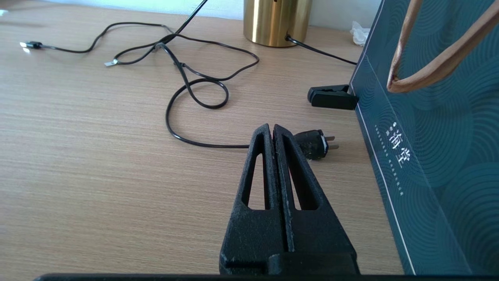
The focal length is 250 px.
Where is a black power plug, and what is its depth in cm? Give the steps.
Position in the image: (310, 139)
Opposite edges: (311, 130), (324, 156)
Apparent size = √((324 - 311)² + (156 - 130)²) = 29 px
Real size ≈ 3.1 cm
Distance from the camera = focal length · real size / apparent size = 250 · 3.1 / 29 = 26.7 cm
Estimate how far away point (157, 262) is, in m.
0.19
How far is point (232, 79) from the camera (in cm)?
37.7
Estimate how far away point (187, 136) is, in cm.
29.1
